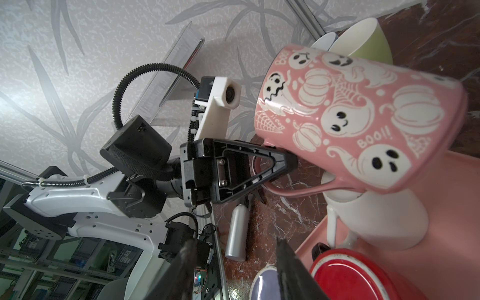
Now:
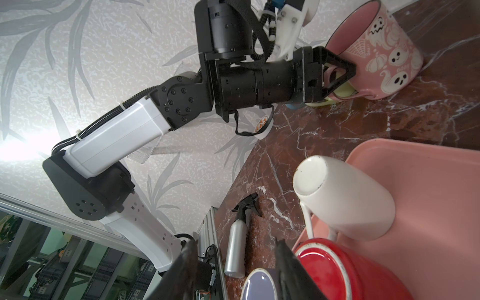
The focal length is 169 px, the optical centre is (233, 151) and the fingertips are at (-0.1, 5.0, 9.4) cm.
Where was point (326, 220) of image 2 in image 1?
[352, 227]
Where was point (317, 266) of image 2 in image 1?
[347, 278]
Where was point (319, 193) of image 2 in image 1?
[354, 203]
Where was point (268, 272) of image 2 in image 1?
[276, 271]
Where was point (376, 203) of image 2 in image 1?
[414, 217]
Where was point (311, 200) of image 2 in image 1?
[343, 207]
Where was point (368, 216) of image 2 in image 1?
[403, 231]
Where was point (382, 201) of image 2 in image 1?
[417, 217]
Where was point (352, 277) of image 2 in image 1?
[392, 295]
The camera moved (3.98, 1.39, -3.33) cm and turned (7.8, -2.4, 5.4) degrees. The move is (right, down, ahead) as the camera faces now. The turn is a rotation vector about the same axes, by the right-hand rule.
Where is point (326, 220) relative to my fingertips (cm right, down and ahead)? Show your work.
Same point in image 1: (352, 227)
Lens distortion: small
Corrected for the turn = (352, 227) rotated by (-7.8, 2.4, -5.4) degrees = (381, 246)
Shift in x = 381 - 326 = 55 px
Pixels from centre = 381 - 233 = 148 px
Depth = (focal length × move right - pixels from centre × move ahead) / shift = (169 × 3.98 - 148 × (-3.33)) / 55 = (672.62 - (-492.84)) / 55 = 1165.46 / 55 = 21.2 cm
Right of the camera ≈ 11.6 cm
Down from the camera ≈ 8.2 cm
Offset = (right, down, depth) - fingertips = (11.6, 8.2, 21.2) - (-0.1, 5.0, 9.4) = (11.7, 3.2, 11.8) cm
Would the fingertips close on that exact spot? no
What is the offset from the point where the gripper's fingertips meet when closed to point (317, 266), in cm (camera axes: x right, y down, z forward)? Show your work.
Same point in image 1: (347, 278)
Lens distortion: small
Corrected for the turn = (347, 278) rotated by (-7.8, 2.4, -5.4) degrees = (387, 310)
Shift in x = 387 - 317 = 70 px
Pixels from centre = 387 - 233 = 154 px
Depth = (focal length × move right - pixels from centre × move ahead) / shift = (169 × 3.98 - 154 × (-3.33)) / 70 = (672.62 - (-512.82)) / 70 = 1185.44 / 70 = 16.9 cm
Right of the camera ≈ 8.4 cm
Down from the camera ≈ 10.8 cm
Offset = (right, down, depth) - fingertips = (8.4, 10.8, 16.9) - (-0.1, 5.0, 9.4) = (8.5, 5.8, 7.5) cm
Would the fingertips close on that exact spot? no
